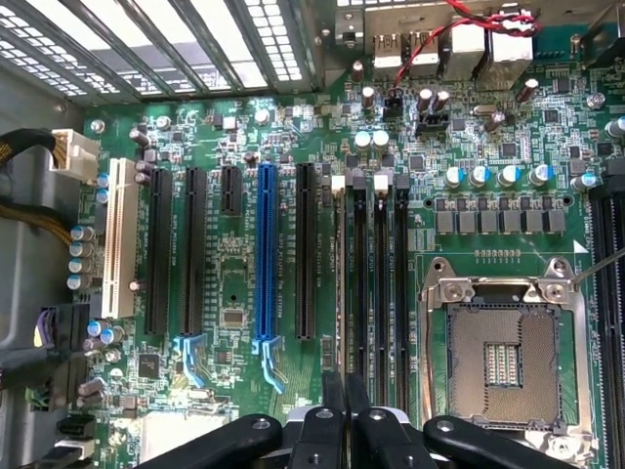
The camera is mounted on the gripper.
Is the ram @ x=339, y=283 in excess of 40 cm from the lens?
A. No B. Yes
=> A.
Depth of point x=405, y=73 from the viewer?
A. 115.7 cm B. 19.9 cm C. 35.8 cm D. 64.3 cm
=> B.
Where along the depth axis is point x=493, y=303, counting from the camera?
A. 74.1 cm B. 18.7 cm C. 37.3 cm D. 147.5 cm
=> B.
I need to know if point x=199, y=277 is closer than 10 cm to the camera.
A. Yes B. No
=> B.
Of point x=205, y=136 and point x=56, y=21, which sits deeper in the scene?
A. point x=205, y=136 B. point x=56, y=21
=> A.
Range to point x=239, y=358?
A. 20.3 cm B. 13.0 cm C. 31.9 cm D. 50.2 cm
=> A.
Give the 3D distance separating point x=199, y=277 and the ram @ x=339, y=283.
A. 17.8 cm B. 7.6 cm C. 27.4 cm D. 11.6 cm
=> B.
